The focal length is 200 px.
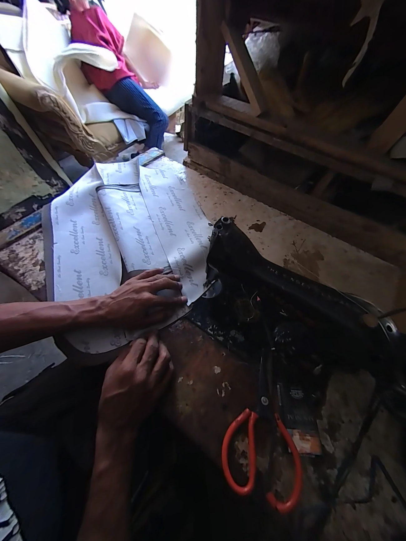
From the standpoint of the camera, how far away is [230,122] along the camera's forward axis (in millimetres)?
575

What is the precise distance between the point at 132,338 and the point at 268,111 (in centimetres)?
65.5

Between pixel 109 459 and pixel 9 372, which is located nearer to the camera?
pixel 109 459

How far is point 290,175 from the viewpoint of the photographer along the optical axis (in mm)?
619

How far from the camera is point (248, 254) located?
11.40 inches

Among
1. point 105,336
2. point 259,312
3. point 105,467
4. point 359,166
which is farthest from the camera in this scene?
point 359,166

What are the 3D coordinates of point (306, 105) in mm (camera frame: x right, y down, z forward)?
(313, -498, 594)

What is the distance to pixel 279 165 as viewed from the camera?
24.71 inches

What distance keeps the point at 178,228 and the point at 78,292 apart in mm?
278

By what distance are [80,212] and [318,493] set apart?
2.414ft

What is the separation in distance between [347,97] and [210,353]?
0.811 metres

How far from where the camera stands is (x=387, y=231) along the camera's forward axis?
0.550m

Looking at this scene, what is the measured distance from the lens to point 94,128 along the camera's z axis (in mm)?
1403

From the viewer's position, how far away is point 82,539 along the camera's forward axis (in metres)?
0.241

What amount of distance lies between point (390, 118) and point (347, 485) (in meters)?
0.709

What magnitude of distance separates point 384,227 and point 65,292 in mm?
825

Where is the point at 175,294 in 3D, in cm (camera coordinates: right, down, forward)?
(-6.0, 5.2, 43.2)

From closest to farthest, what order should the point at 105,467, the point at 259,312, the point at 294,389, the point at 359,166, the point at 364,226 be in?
the point at 105,467 → the point at 294,389 → the point at 259,312 → the point at 359,166 → the point at 364,226

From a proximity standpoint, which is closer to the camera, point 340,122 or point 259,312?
point 259,312

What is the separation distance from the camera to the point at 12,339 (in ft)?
1.055

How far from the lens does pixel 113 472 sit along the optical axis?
26.4 centimetres

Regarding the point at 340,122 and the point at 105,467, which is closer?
the point at 105,467

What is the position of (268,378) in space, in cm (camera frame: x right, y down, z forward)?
(11.8, 19.5, 35.4)
